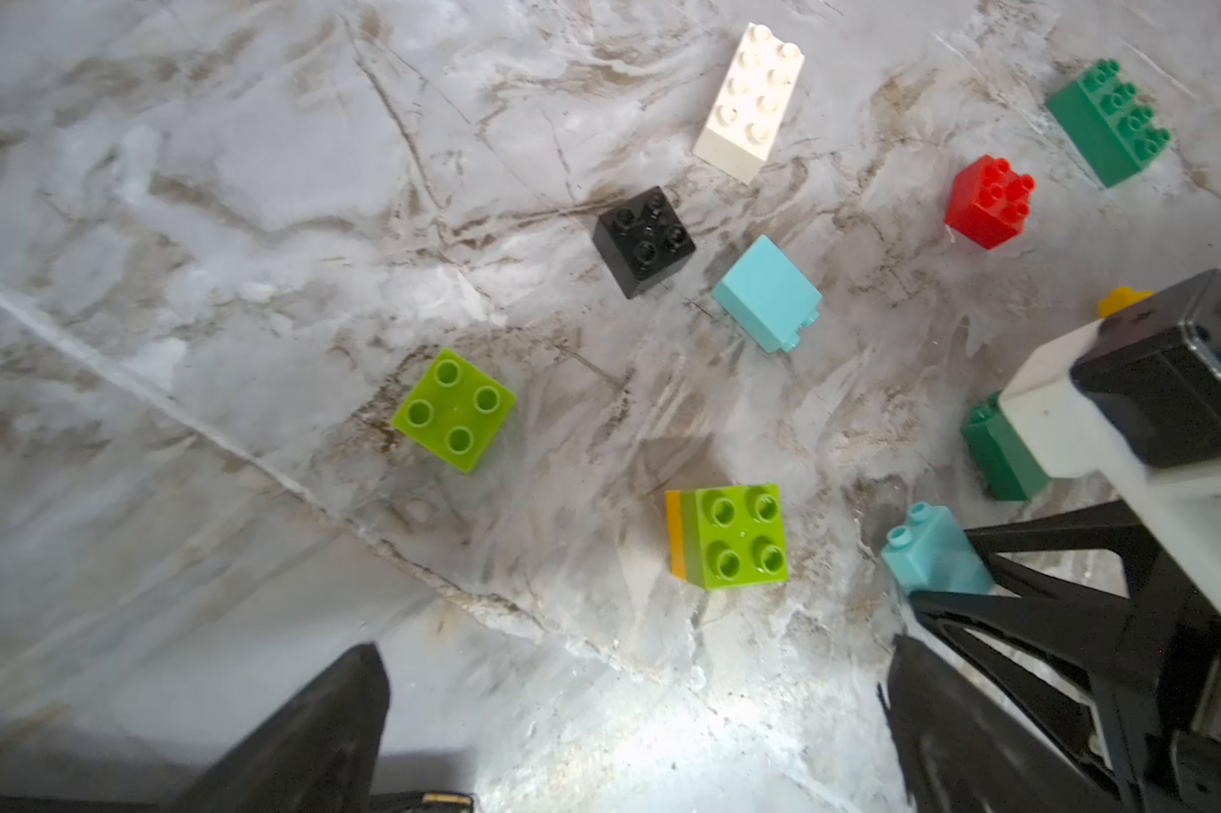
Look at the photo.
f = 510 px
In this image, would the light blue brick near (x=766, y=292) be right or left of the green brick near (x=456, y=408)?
right

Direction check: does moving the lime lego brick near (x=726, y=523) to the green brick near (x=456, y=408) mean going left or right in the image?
left

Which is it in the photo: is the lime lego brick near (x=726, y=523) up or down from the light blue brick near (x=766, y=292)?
down

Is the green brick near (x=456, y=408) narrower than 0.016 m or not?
nope

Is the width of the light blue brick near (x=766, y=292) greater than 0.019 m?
yep

